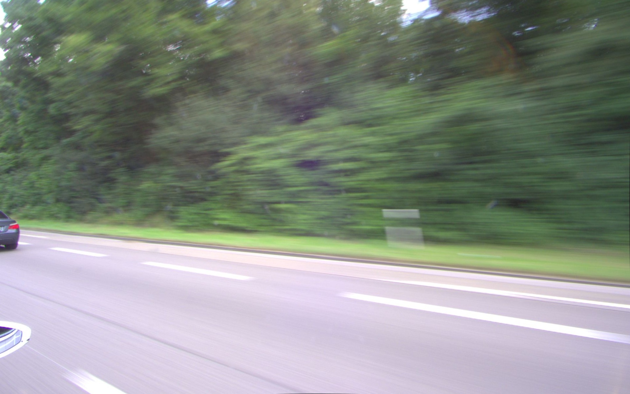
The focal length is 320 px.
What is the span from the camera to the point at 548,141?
29.1ft

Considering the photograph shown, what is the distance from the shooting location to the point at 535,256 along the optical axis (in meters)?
7.88

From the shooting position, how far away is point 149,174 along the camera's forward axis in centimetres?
2148

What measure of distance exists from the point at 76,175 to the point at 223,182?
47.7ft

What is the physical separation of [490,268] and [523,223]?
262cm

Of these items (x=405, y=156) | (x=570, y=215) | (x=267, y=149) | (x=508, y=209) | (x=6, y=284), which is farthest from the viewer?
(x=267, y=149)

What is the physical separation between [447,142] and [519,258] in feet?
12.8

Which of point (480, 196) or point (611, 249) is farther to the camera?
point (480, 196)

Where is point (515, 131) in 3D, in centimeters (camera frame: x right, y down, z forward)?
(548, -188, 882)

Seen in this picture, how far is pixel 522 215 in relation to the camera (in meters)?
10.1

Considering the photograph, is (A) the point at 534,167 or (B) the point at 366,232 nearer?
(A) the point at 534,167

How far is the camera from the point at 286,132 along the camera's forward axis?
1527cm

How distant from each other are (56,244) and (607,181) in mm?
17517

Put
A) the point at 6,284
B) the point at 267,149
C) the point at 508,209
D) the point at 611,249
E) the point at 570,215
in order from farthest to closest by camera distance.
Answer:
1. the point at 267,149
2. the point at 508,209
3. the point at 570,215
4. the point at 611,249
5. the point at 6,284

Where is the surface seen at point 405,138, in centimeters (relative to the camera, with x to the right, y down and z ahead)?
(314, -217, 1124)

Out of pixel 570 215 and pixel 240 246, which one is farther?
pixel 240 246

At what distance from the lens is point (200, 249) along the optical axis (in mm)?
11237

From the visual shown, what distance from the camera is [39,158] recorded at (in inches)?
1084

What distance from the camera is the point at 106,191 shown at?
22.3 m

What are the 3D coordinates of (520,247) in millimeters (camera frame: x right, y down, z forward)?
(5566, 1167, 8727)

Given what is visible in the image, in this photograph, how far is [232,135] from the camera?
1560cm

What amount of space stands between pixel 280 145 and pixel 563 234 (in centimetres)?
1143

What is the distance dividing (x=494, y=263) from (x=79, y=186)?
26.0m
